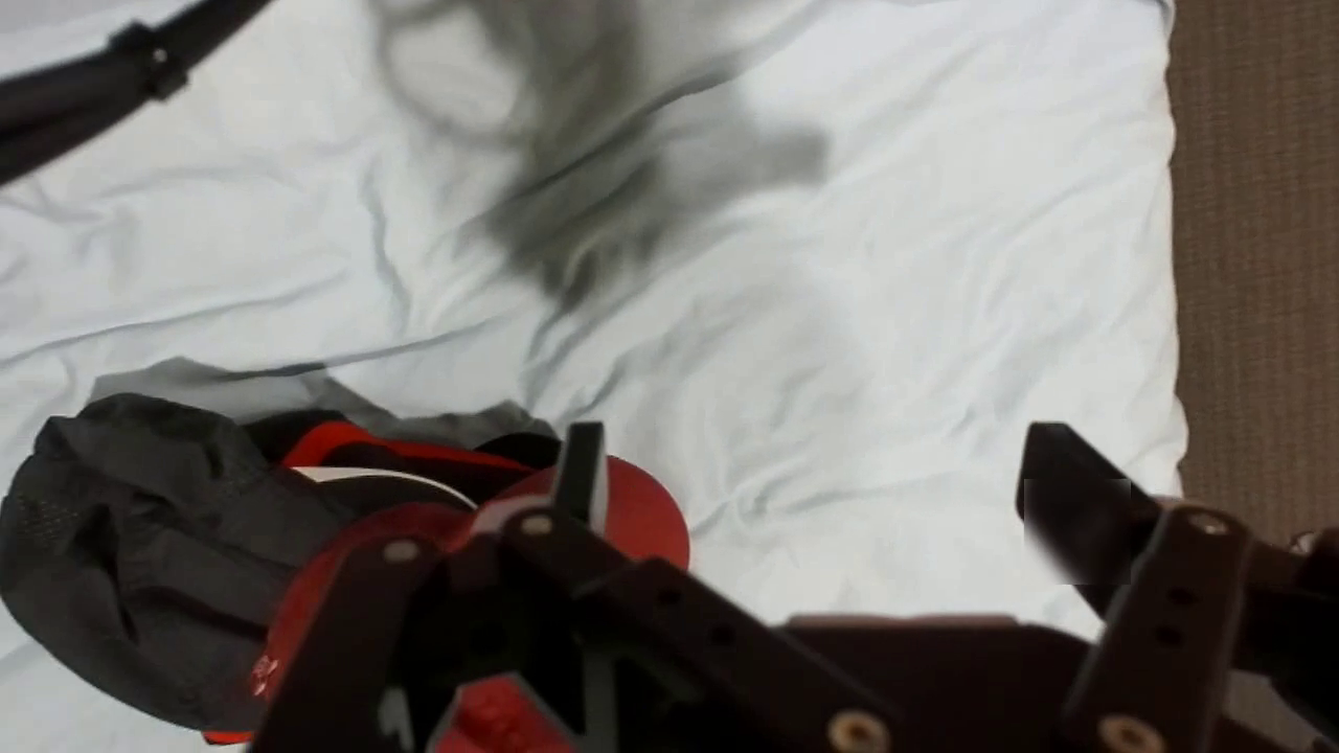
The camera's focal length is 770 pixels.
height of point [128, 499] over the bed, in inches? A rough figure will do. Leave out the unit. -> 4
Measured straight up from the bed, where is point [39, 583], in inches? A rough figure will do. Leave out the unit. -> 4
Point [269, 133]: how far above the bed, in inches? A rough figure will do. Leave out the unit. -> 0
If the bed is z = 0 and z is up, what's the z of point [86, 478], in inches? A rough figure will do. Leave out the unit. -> 4
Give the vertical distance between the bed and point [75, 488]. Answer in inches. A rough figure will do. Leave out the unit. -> 4
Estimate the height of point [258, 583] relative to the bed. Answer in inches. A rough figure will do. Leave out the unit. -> 5
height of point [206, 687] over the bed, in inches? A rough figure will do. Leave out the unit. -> 5
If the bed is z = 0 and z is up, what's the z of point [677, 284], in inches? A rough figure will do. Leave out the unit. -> 0
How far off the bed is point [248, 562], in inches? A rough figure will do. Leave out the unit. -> 5
